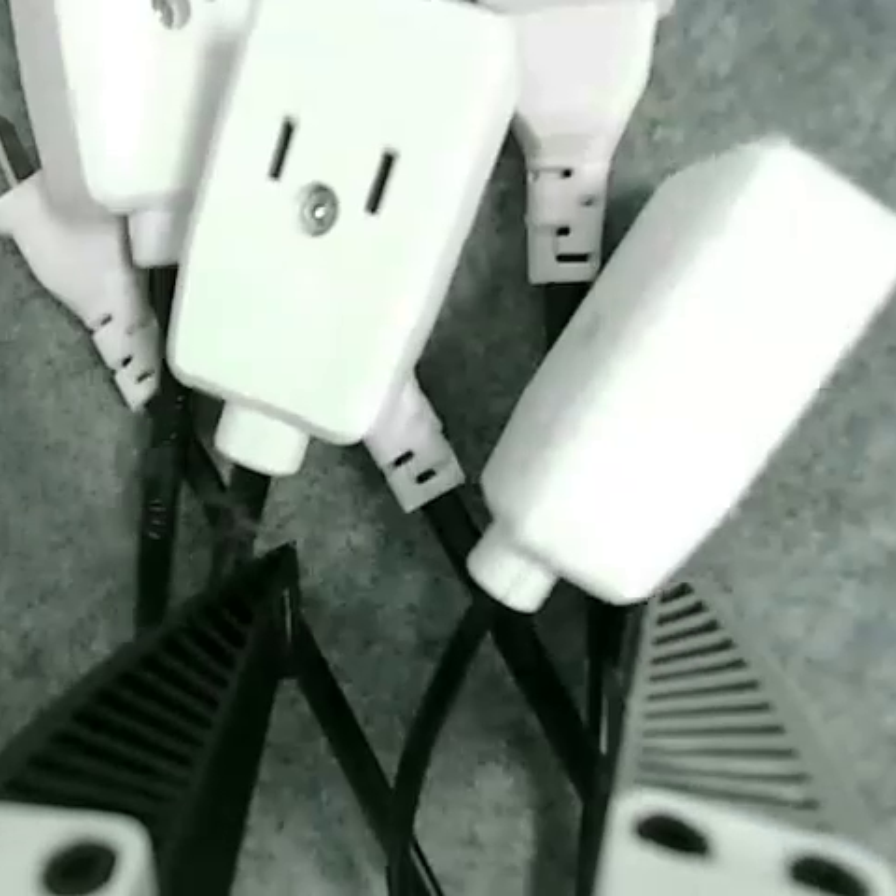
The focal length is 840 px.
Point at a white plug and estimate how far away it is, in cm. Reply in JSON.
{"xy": [758, 262], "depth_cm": 8.1}
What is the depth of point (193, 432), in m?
0.132
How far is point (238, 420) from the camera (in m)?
0.105
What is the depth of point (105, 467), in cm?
13.8
